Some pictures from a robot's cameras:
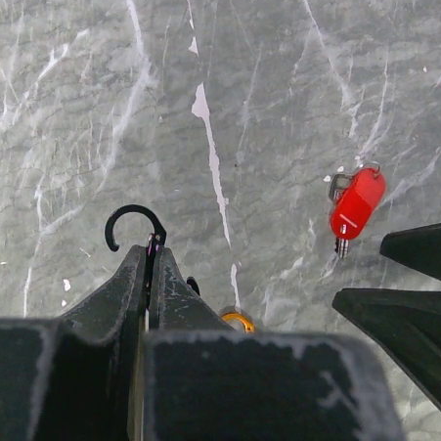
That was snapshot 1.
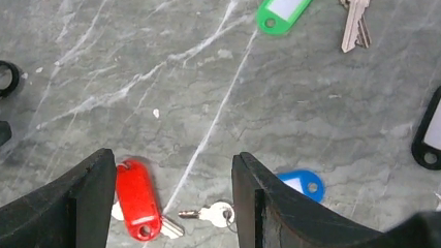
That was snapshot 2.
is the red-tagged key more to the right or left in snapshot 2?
Left
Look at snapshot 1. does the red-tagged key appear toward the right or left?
Right
